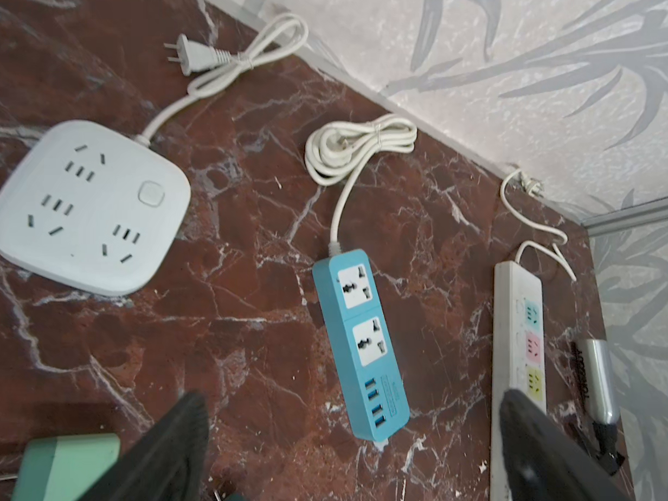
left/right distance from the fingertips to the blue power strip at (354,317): right: 0.003 meters
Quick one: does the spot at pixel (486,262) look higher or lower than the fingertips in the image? higher
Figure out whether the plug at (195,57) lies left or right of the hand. left
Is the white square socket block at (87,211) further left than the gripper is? yes
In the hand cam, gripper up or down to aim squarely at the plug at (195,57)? up
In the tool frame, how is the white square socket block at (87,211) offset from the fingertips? left: 0.175 meters, down: 0.025 meters and forward: 0.155 meters
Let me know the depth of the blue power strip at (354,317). about 0.345 meters
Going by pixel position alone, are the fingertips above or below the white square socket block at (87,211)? below
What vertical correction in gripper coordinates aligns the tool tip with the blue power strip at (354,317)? down: 0.156 meters
